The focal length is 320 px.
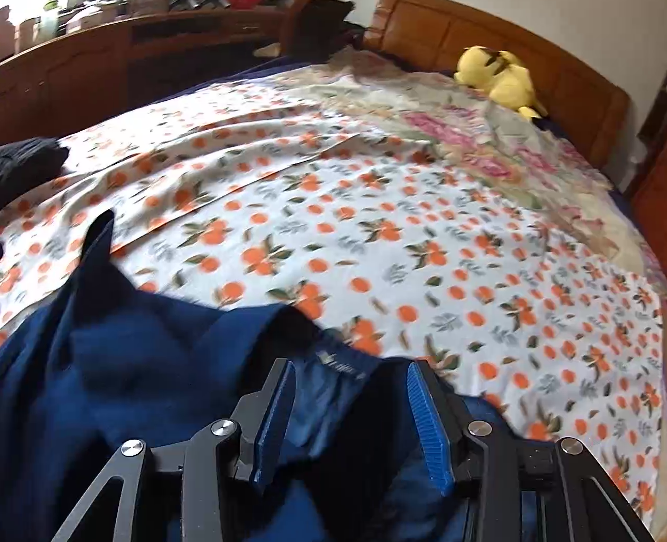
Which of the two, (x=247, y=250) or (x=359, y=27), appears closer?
(x=247, y=250)

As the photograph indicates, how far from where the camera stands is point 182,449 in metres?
0.07

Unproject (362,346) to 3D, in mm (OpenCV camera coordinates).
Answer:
(25, 65, 268)

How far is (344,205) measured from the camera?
16.27 inches

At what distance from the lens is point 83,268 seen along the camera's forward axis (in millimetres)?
167

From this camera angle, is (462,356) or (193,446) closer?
(193,446)

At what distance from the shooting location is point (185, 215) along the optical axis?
33.5cm

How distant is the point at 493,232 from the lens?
1.472 feet

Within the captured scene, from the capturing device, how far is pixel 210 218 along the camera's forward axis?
0.34 metres

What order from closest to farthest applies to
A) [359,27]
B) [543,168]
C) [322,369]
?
[322,369] → [543,168] → [359,27]

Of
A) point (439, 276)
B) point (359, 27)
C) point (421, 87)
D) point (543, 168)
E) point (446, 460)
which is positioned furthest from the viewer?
point (359, 27)

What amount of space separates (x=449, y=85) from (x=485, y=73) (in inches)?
8.18

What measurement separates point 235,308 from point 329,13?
1.35 m

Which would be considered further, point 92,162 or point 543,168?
point 543,168

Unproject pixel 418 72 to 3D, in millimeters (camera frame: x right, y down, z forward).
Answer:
(390, -966, 1274)

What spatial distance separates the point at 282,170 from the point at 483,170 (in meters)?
0.47

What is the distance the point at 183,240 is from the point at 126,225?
0.263ft

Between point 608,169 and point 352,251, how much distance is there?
179.1 cm

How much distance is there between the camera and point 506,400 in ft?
0.82

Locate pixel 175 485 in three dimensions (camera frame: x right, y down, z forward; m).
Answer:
(-0.040, 0.051, 0.057)

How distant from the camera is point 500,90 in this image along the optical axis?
110.6 cm

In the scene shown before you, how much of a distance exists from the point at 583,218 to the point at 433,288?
62.0 centimetres

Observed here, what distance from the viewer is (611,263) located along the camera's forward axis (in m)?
0.48
